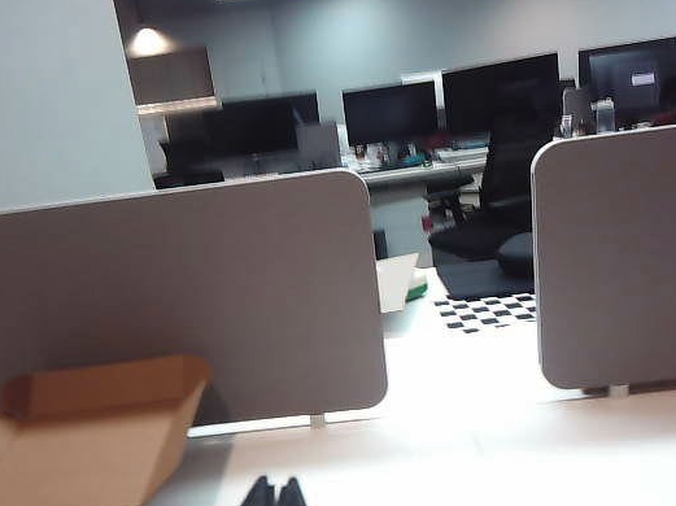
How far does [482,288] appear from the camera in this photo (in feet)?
4.181

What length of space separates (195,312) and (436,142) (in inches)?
144.45

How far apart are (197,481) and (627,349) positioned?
0.575 meters

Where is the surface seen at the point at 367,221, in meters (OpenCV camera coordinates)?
(0.037, -0.039, 0.728)

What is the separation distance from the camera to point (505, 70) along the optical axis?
147.45 inches

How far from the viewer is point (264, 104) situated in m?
4.280

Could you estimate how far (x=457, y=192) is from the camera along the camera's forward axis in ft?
11.544

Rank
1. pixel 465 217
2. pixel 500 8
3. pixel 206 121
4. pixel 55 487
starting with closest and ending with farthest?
pixel 55 487 < pixel 465 217 < pixel 206 121 < pixel 500 8

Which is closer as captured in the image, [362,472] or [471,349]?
[362,472]

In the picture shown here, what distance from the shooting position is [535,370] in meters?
0.895

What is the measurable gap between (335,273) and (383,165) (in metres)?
3.489

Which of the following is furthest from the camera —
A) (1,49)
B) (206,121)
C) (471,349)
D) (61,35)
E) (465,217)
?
(206,121)

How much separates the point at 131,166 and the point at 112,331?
78.47 inches

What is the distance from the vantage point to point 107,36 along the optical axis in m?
2.452

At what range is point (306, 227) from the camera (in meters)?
0.728

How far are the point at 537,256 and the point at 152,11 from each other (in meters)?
4.897

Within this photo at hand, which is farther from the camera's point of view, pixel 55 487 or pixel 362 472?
pixel 362 472

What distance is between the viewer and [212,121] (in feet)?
13.497

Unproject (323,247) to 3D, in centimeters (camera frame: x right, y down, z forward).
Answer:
(-1.8, -0.7, 73.6)

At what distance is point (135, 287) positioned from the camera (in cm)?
74.8

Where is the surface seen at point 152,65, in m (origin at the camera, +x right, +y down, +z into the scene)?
(-1.446, -1.460, 4.667)

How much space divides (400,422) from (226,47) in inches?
182.14

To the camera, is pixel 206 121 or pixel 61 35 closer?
pixel 61 35
